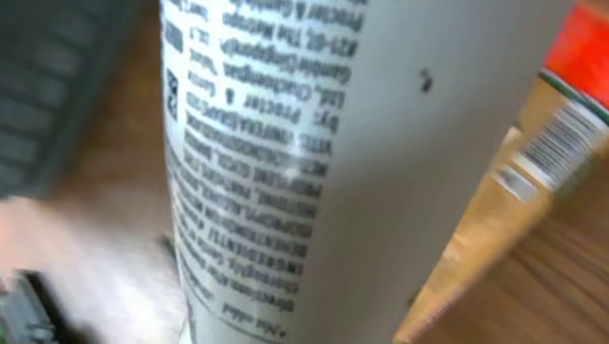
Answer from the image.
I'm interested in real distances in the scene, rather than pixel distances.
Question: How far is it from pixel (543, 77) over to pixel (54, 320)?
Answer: 512 millimeters or so.

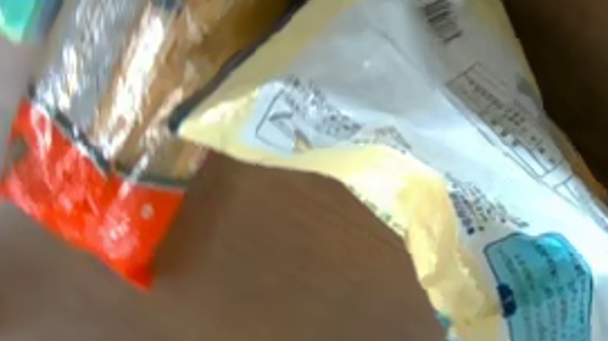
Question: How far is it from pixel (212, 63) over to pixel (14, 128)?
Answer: 109 millimeters or so.

